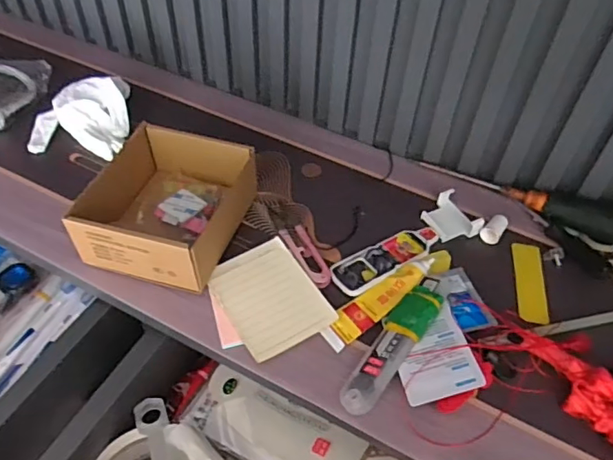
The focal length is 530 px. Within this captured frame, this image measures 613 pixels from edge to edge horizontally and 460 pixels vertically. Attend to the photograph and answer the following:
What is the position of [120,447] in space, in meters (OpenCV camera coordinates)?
(-0.154, 0.181, 0.437)

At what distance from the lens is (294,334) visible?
40.9cm

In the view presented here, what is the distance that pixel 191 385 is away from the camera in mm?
503

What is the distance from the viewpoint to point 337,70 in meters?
0.530

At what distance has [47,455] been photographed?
38.7cm

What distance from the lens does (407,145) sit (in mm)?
550

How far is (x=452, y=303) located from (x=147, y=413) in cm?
27.4

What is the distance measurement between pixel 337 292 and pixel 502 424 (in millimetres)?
158

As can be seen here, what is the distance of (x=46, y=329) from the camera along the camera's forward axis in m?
0.514

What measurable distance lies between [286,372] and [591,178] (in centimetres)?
32.5

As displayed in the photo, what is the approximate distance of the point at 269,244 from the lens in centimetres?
46.0

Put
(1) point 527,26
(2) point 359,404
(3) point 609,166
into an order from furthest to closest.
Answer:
(3) point 609,166, (1) point 527,26, (2) point 359,404

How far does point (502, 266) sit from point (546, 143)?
0.389ft

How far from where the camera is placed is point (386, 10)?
465 mm

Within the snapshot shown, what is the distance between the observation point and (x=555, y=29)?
1.340ft

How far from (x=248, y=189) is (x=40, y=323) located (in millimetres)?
248

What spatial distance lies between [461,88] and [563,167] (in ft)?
0.391

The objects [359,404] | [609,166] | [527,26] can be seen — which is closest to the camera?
[359,404]

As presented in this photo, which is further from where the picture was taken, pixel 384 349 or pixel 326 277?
pixel 326 277

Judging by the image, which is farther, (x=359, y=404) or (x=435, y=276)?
(x=435, y=276)

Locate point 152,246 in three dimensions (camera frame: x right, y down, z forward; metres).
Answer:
(-0.117, 0.013, 0.401)

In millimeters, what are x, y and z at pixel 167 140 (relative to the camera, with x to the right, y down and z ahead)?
(-129, -83, 487)

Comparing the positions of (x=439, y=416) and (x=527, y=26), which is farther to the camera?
(x=527, y=26)
